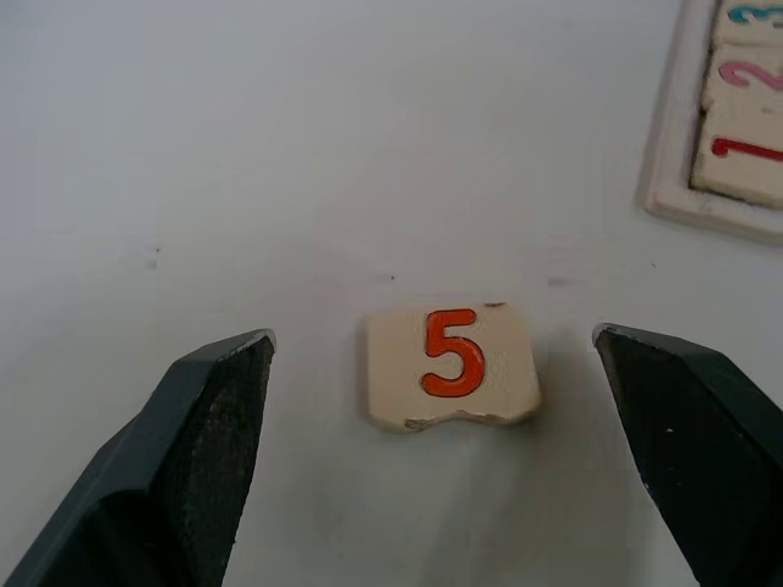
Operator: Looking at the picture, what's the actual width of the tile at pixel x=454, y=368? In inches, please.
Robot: 1.0 inches
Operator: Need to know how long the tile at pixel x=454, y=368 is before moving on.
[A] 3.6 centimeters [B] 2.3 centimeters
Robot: A
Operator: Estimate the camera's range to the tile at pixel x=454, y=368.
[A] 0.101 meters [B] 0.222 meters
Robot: A
